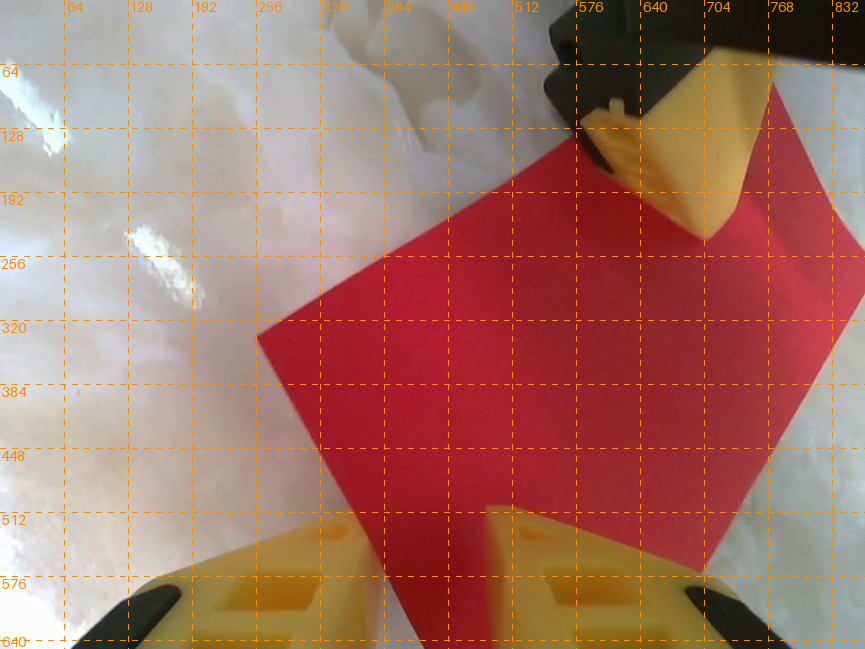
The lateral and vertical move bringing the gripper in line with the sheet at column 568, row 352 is 3.4 cm right and 0.9 cm up.
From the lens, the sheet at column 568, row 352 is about 13.5 cm away.
